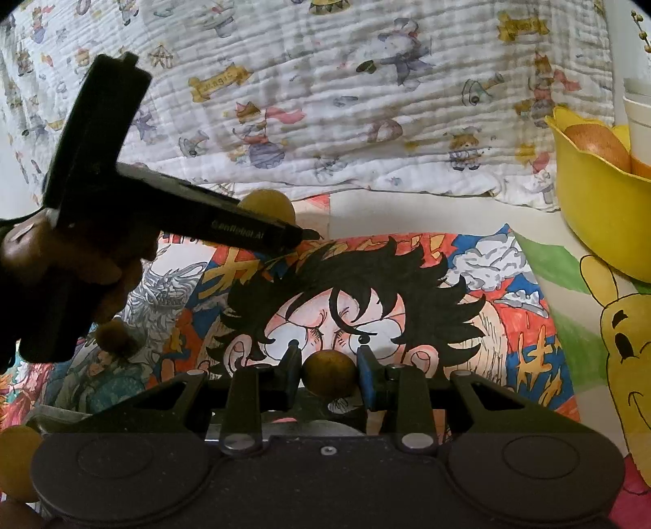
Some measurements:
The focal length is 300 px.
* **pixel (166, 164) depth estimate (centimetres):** 32.4
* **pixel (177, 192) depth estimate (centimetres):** 13.2
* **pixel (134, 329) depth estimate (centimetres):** 22.2
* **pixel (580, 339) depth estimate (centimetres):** 13.8
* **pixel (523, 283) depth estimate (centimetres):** 17.1
